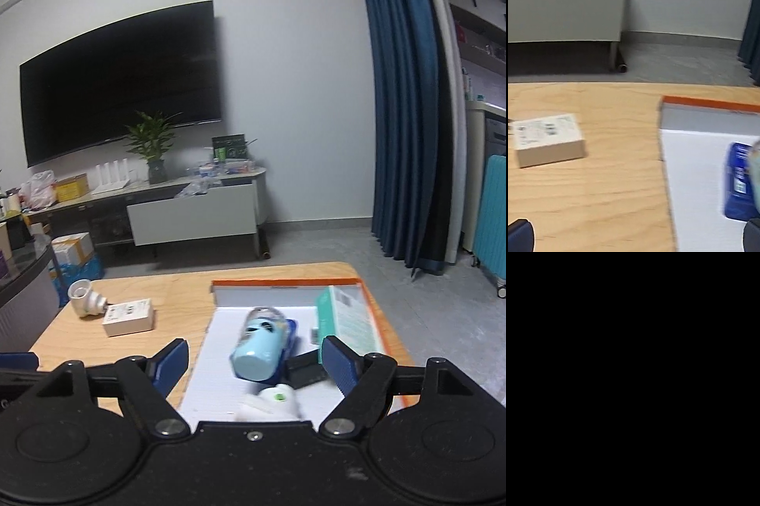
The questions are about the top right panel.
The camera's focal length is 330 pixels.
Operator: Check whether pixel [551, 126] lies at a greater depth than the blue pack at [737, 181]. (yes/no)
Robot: Yes.
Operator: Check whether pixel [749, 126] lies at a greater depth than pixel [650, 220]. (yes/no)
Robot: Yes.
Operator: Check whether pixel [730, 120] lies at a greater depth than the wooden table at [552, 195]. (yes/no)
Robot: Yes.
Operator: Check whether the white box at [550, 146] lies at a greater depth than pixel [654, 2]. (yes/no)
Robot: No.
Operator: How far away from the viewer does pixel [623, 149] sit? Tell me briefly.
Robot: Looking through the camera, pixel [623, 149] is about 364 mm away.
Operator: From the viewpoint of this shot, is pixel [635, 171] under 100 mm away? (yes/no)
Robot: No.
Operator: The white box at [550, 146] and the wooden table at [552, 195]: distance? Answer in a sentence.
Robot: Measured point to point, the white box at [550, 146] and the wooden table at [552, 195] are 51 mm apart.
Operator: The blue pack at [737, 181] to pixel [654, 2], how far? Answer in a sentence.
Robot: Measured point to point, the blue pack at [737, 181] and pixel [654, 2] are 1436 mm apart.
